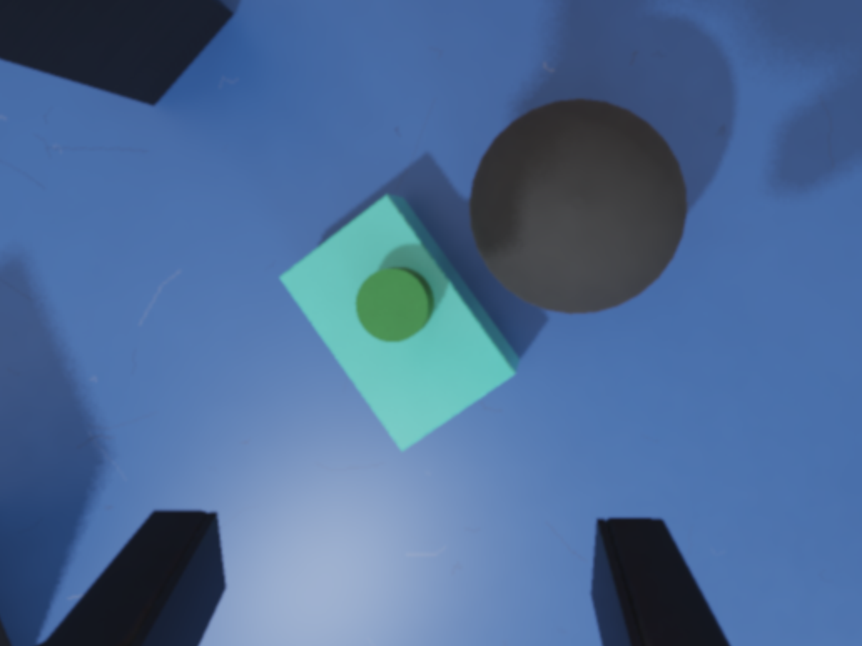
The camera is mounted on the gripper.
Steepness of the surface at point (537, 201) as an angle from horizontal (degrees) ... 21
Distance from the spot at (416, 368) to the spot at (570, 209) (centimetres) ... 7.3
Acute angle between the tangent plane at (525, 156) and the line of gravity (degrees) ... 53
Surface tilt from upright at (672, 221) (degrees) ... 33
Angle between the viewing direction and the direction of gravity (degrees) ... 14
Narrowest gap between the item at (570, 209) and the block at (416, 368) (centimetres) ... 1.4
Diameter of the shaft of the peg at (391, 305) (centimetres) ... 2.1
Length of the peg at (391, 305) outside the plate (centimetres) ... 0.9
